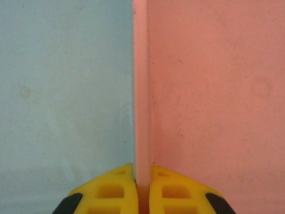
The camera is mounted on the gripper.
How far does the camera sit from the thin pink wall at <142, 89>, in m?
0.075

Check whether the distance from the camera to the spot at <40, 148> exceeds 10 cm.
Yep.

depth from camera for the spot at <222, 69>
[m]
0.136

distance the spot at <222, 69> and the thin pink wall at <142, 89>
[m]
0.089

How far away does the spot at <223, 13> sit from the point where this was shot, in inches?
5.4

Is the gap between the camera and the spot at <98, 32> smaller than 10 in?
Yep.

